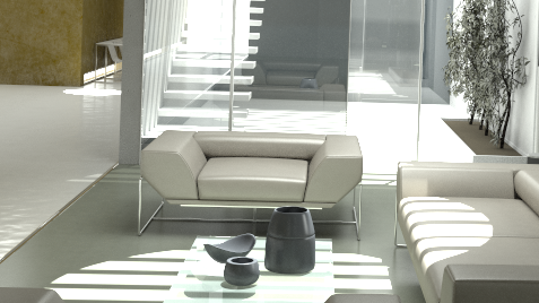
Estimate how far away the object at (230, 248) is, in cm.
534.7
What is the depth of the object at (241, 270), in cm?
497.0
